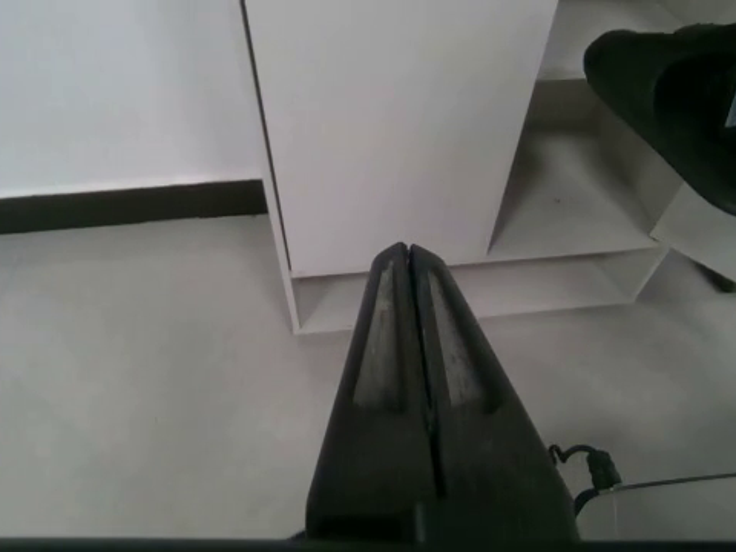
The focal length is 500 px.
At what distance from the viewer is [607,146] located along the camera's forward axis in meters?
0.593

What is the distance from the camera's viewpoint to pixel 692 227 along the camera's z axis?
502 millimetres

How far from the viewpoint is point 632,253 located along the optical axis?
0.554m

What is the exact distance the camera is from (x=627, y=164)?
563mm

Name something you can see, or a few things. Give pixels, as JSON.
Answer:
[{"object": "black slippers", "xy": [722, 92]}]

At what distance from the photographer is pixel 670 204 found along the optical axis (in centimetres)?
49.3
